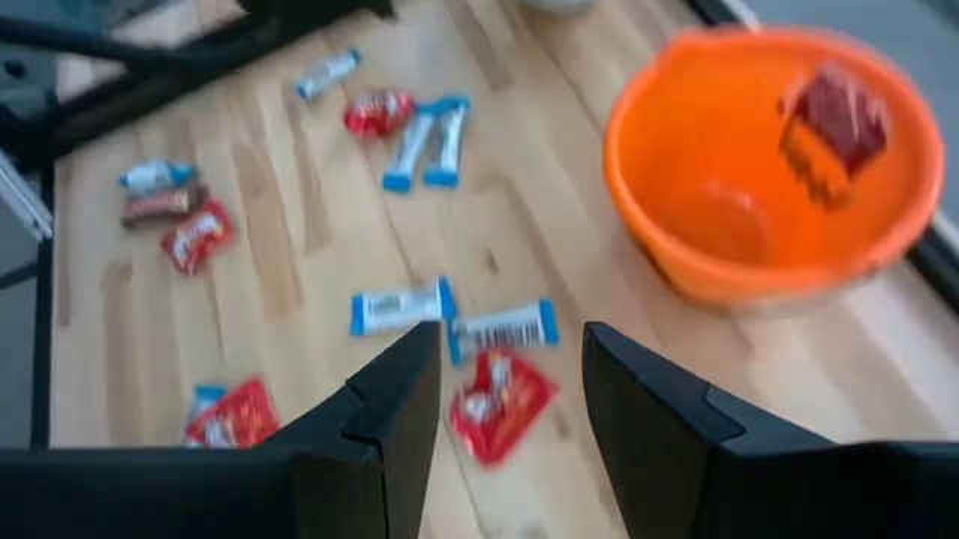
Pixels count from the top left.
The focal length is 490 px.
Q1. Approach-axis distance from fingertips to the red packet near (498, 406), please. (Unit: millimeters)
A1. 205

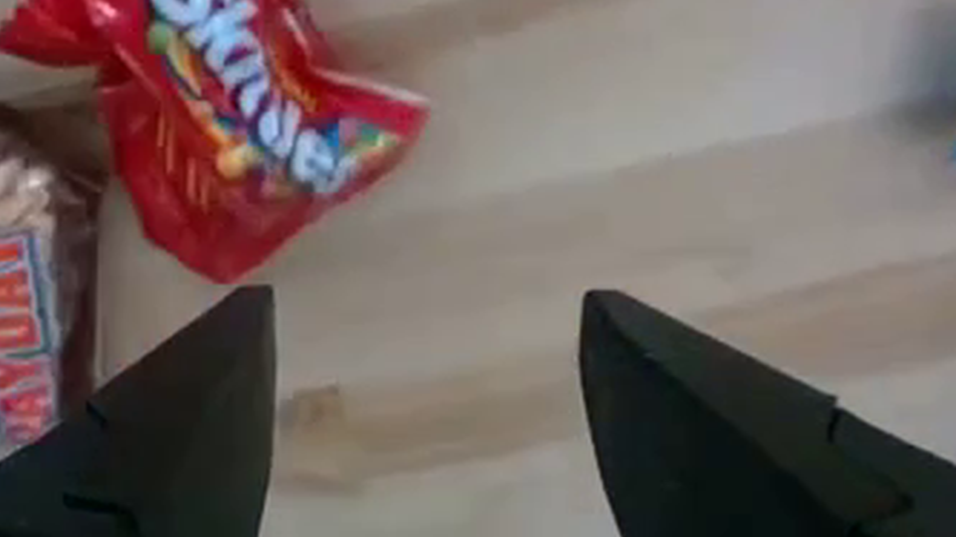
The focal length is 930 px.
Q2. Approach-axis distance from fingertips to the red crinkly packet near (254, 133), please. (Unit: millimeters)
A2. 66

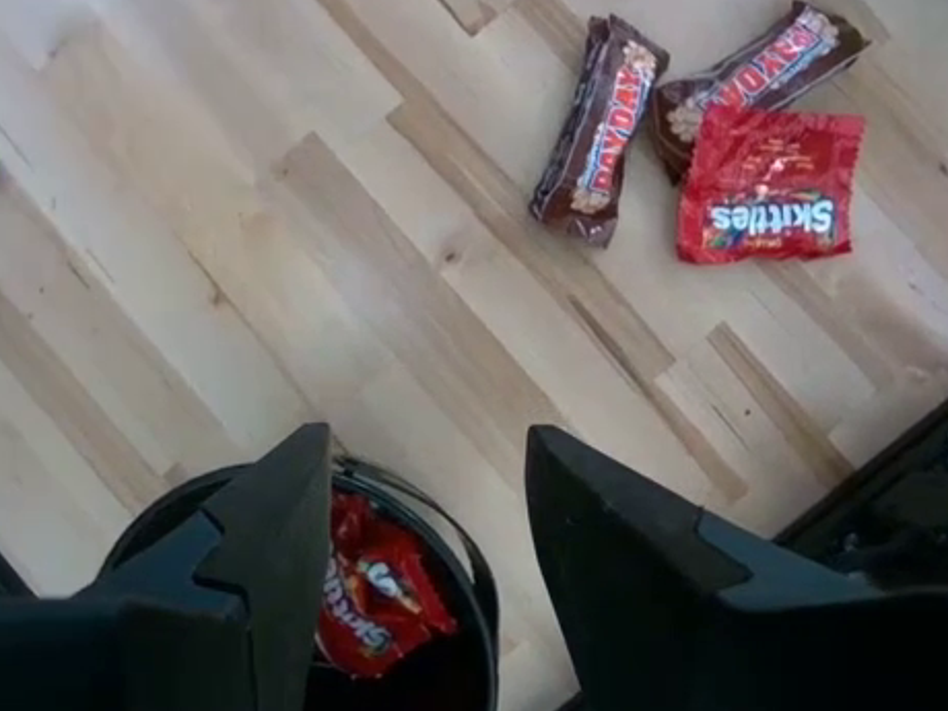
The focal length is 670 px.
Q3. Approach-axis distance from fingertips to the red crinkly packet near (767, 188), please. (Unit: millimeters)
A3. 216

